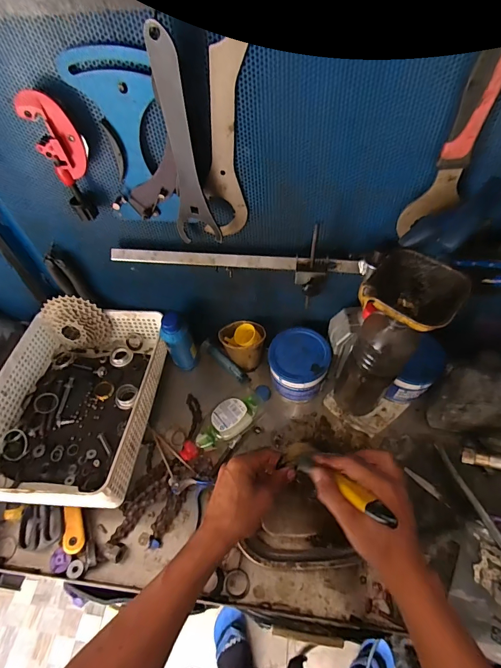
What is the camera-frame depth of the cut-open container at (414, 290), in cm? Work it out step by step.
Edge pixels: (371, 270), (460, 310)
Physical size across the line of sight ~ 11.1 cm
Size in the image = sqrt((460 - 371)**2 + (310 - 270)**2) = 98 px
Focal length ~ 370 px
Depth = focal length * physical size / size in the image = 370 * 11.1 / 98 = 41.9 cm
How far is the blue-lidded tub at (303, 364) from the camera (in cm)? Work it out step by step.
Edge pixels: (299, 327), (299, 402)
Physical size across the line of sight ~ 13.3 cm
Size in the image = 402 - 327 = 75 px
Depth = focal length * physical size / size in the image = 370 * 13.3 / 75 = 65.6 cm
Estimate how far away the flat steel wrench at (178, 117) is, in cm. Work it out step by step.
Edge pixels: (147, 19), (197, 221)
Physical size across the line of sight ~ 23.3 cm
Size in the image = sqrt((197 - 147)**2 + (221 - 19)**2) = 208 px
Depth = focal length * physical size / size in the image = 370 * 23.3 / 208 = 41.4 cm
